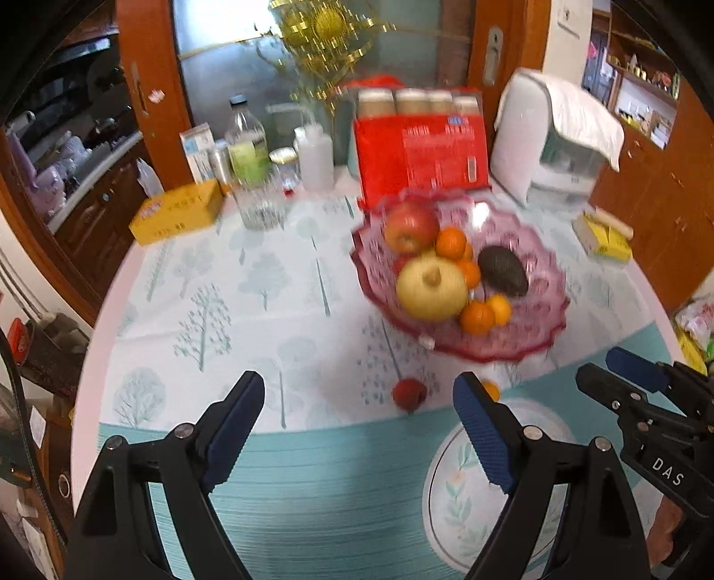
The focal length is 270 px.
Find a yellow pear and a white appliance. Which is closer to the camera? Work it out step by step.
Yellow pear: pixel (432, 291), depth ≈ 25.4 cm
White appliance: pixel (536, 166), depth ≈ 38.6 cm
Comparison: 25.4 < 38.6
Closer to the camera: yellow pear
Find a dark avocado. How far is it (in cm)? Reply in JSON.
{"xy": [502, 268], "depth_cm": 30.1}
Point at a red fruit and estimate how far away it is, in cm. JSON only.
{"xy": [410, 391], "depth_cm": 24.5}
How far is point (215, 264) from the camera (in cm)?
37.8
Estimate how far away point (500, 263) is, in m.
0.30
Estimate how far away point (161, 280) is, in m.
0.36
